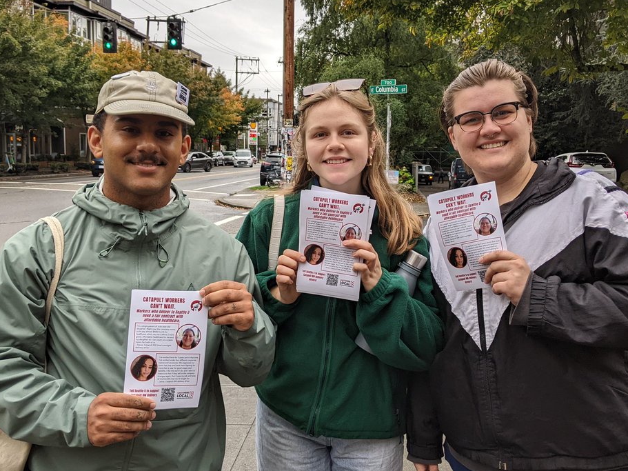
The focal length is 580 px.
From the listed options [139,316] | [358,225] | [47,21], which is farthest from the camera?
[47,21]

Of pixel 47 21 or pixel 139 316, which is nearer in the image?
pixel 139 316

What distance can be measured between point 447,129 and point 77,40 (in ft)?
132

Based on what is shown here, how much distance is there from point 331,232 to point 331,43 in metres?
24.6

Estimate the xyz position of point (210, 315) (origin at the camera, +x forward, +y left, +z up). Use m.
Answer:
(1.63, 0.29, -0.22)

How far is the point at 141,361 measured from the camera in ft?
5.05

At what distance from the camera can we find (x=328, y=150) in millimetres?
2024

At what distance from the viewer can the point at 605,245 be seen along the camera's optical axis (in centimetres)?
165

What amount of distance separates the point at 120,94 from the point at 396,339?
113cm

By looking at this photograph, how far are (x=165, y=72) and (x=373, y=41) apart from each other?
25.4 m

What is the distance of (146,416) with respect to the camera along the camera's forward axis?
155 centimetres

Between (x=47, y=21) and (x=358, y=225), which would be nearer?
(x=358, y=225)

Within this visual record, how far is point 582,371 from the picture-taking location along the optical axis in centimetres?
166

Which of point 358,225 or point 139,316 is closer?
point 139,316

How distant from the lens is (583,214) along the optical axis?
169cm

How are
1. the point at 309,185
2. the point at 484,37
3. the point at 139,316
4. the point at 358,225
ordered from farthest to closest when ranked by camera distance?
the point at 484,37 > the point at 309,185 > the point at 358,225 > the point at 139,316

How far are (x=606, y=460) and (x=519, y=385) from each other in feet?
0.99

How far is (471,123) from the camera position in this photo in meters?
1.89

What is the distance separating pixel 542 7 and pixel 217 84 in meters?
50.9

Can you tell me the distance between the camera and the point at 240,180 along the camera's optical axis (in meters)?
34.7

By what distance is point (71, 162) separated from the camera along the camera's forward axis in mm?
41086

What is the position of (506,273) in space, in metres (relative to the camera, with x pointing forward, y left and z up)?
(1.67, -0.56, -0.11)

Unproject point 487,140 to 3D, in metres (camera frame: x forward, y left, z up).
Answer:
(1.86, -0.56, 0.31)
